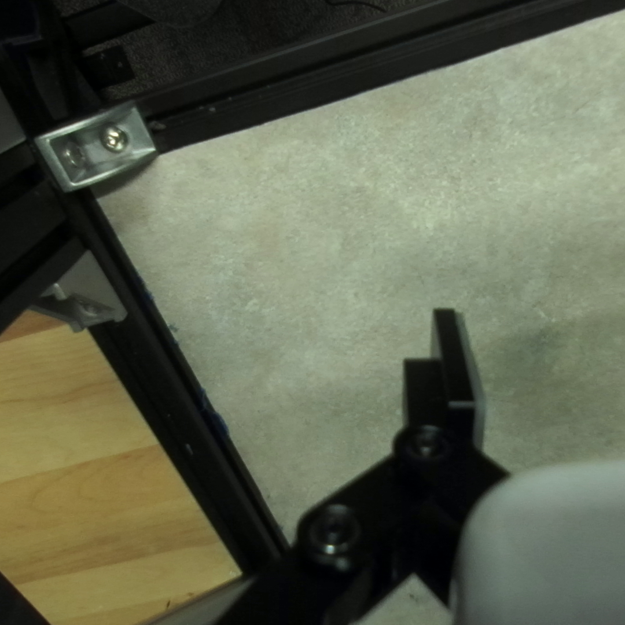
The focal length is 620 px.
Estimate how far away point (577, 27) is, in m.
0.205
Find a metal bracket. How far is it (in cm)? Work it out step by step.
Position in the image: (99, 145)
Endpoints: (48, 167), (147, 126)
Span in pixels = √((147 - 48)² + (167 - 126)²) = 107 px
Real span ≈ 3.5 cm
Distance from the camera = focal length × real span / span in pixels = 620 × 3.5 / 107 = 20.3 cm
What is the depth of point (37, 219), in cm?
19.7
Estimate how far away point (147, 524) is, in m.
0.322
